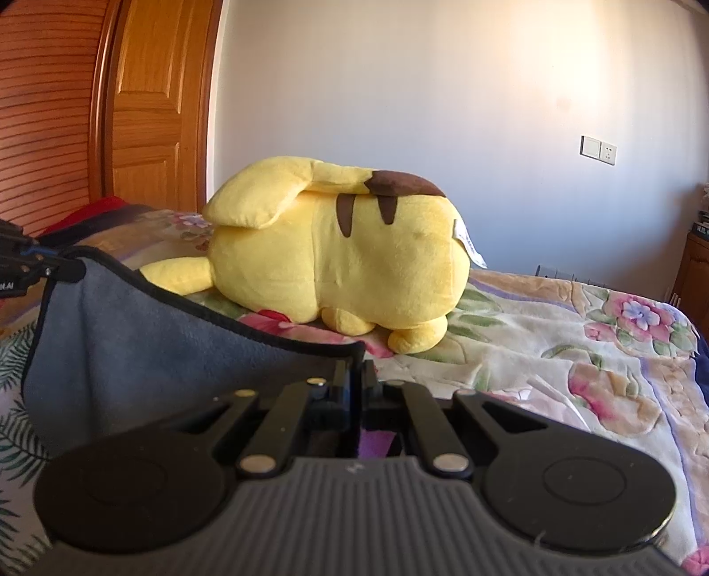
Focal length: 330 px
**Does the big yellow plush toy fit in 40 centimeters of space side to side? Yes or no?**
Yes.

